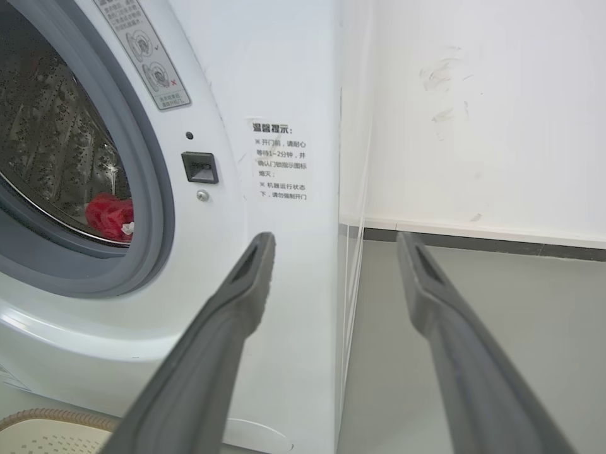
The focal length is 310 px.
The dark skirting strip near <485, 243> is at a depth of 830 millimeters.
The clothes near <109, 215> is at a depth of 445 millimeters.
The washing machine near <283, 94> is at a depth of 162 millimeters.
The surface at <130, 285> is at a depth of 323 millimeters.
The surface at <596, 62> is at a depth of 545 millimeters.
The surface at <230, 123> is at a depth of 178 millimeters.
